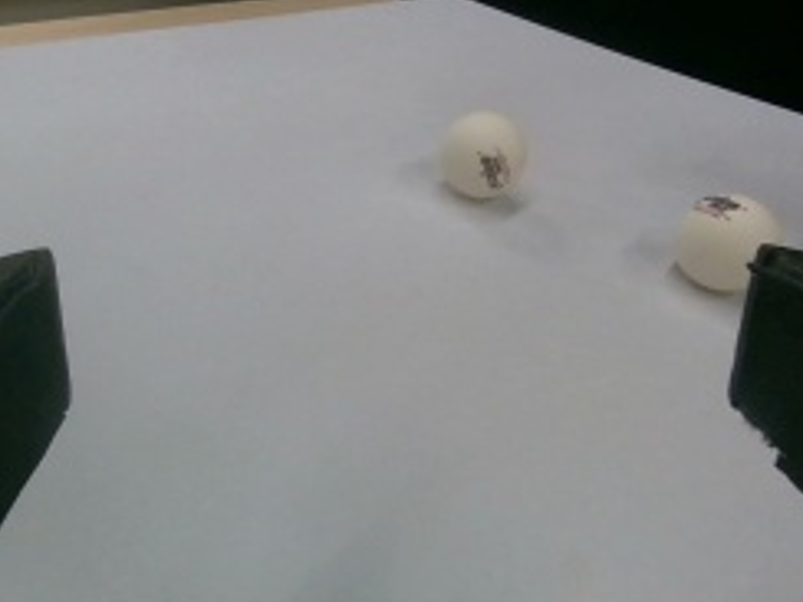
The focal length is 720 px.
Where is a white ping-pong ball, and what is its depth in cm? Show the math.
Pixel: (728, 225)
Opposite edges: (695, 278), (752, 201)
Size in pixels = √((752 − 695)² + (278 − 201)²) = 96 px
Physical size ≈ 3.7 cm
Distance from the camera = focal length × physical size / size in pixels = 720 × 3.7 / 96 = 27.8 cm
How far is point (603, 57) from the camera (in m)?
0.571
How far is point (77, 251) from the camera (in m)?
0.262
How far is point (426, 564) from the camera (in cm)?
17.6
